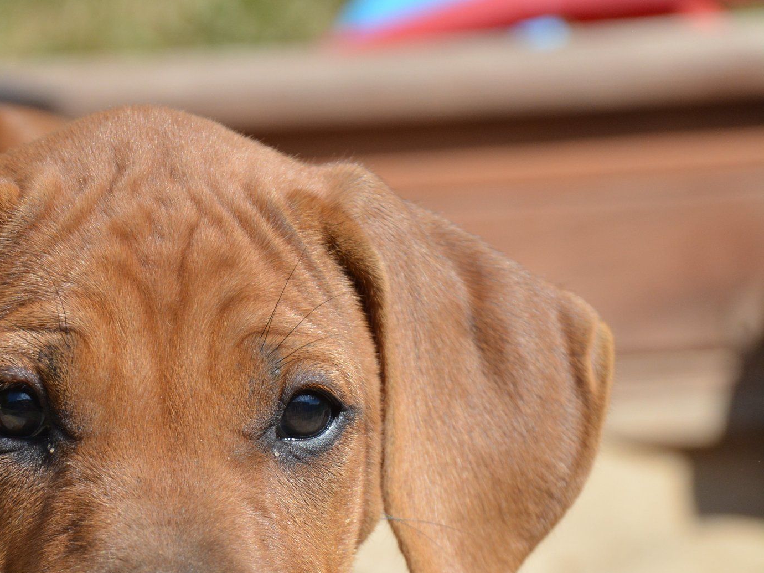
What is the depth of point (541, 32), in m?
2.141
